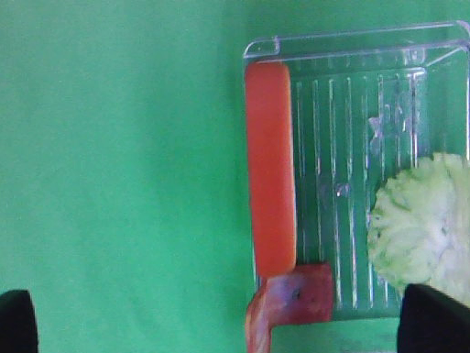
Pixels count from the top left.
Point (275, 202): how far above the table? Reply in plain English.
Its height is 13.3 centimetres.

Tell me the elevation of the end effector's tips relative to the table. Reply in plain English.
The drop is 20.1 centimetres.

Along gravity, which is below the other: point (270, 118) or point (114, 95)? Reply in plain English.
Point (114, 95) is lower.

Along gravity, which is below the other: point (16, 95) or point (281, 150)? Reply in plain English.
Point (16, 95) is lower.

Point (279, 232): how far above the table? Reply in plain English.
It's 12.9 centimetres up.

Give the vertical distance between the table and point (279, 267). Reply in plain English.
It's 12.3 centimetres up.

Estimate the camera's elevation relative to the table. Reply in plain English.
The camera is at 31.7 centimetres.

